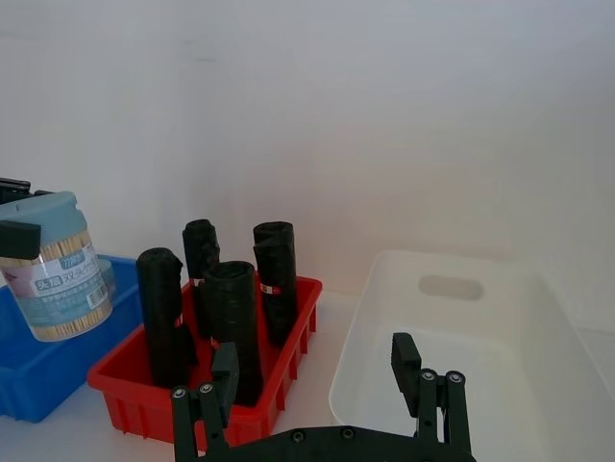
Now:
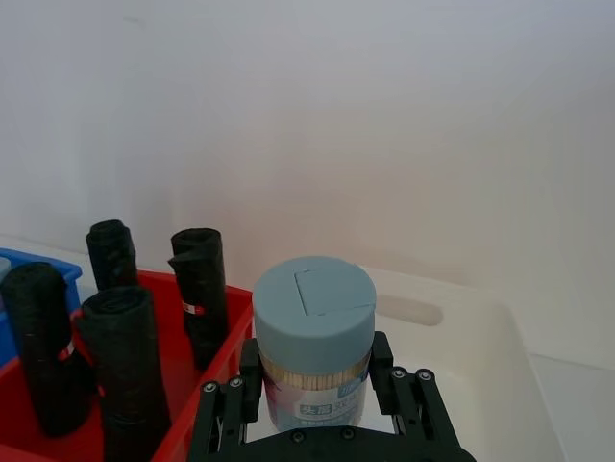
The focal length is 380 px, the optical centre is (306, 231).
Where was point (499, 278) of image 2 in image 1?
[530, 258]
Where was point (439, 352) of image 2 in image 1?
[482, 324]
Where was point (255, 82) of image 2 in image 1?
[308, 102]
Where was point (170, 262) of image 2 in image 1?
[254, 248]
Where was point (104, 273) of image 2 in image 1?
[196, 264]
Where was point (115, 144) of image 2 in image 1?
[187, 163]
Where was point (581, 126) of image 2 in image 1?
[591, 119]
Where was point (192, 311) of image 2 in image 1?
[270, 291]
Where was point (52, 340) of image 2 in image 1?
[171, 309]
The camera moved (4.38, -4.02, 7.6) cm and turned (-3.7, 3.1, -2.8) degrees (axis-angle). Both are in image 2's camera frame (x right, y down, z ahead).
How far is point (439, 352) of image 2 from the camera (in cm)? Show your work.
In image 1: (482, 324)
Lens distortion: small
Without the rotation = (482, 324) rotated by (3.7, -3.1, 2.8) degrees = (451, 304)
Disparity in y = 304 - 352 = -48 px
Pixels from centre = 304 - 231 = 73 px
Depth = (focal length * move down - pixels from centre * move ahead) / disparity = (380 * (-4.02) - 73 * 7.6) / (-48) = (-1527.6 - 554.8) / (-48) = -2082.4 / (-48) = 43.4 cm
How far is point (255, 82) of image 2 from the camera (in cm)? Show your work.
In image 1: (308, 102)
Lens distortion: small
Without the rotation = (308, 102) rotated by (3.7, -3.1, 2.8) degrees = (294, 74)
Disparity in x = 294 - 255 = 39 px
Pixels from centre = 294 - 306 = -12 px
Depth = (focal length * move right - pixels from centre * move ahead) / disparity = (380 * 4.38 - (-12) * 7.6) / 39 = (1664.4 - (-91.2)) / 39 = 1755.6 / 39 = 45.0 cm
